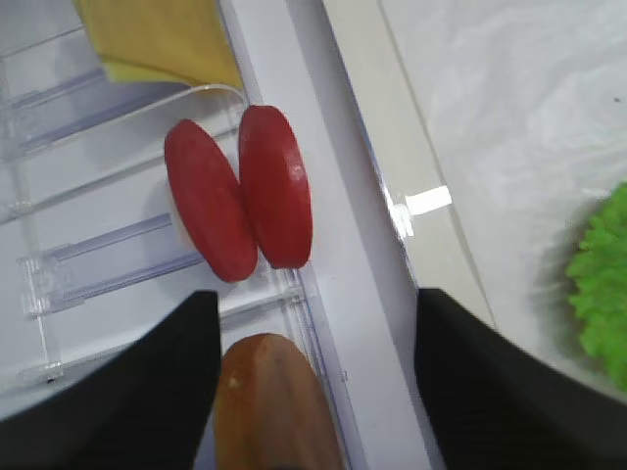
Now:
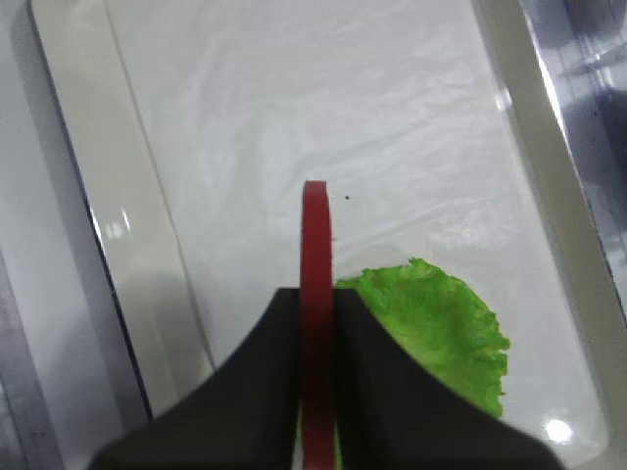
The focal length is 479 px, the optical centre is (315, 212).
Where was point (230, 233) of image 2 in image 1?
[487, 144]
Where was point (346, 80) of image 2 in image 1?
out of view
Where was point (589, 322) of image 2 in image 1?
out of view
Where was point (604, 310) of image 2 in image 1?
out of view
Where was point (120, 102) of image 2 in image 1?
[380, 30]
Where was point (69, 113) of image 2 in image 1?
[337, 45]
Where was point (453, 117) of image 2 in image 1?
out of view
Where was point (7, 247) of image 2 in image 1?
hidden
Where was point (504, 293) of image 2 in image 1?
out of view
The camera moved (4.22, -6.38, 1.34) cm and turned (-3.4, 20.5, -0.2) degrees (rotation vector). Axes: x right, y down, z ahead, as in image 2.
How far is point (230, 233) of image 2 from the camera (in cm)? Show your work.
Same point in image 1: (487, 144)
Lens distortion: small
Without the rotation = (487, 144) rotated by (3.4, -20.5, 0.2) degrees = (310, 120)
Disparity in y = 120 - 233 = -113 px
Pixels from centre = 120 - 212 = -92 px
Depth = (focal length * move down - pixels from centre * move ahead) / disparity = (479 * (-6.38) - (-92) * 1.34) / (-113) = (-3056.02 - (-123.28)) / (-113) = -2932.74 / (-113) = 26.0 cm
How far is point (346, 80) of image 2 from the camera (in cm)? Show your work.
Same point in image 1: out of view, so can't triangulate
Estimated depth ≈ 27.5 cm
